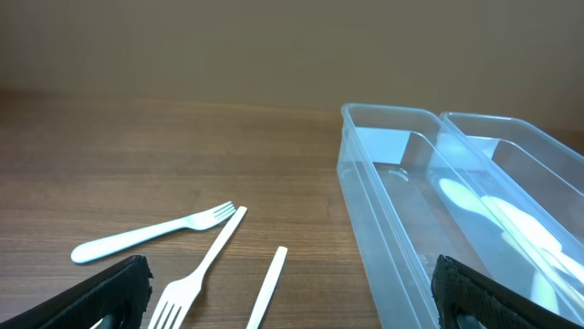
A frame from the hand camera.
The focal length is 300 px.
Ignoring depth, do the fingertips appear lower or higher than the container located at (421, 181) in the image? The fingertips are lower in the image.
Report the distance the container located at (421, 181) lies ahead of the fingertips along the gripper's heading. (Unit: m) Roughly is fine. About 0.31 meters along the axis.
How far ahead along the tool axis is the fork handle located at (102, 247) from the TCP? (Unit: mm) 150 millimeters or so.
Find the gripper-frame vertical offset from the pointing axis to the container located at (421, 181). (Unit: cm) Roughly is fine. For the arm to point straight at the container located at (421, 181), its up/down shift in the gripper's own frame is 14 centimeters down.
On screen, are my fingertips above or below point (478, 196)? The fingertips appear below point (478, 196) in the 2D image.
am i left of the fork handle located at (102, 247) No
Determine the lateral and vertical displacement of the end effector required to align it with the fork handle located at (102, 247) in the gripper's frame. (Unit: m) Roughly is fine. Move 0.18 meters to the left and 0.12 meters down.
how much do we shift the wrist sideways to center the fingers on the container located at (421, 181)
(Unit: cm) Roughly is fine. About 19 centimeters to the right.
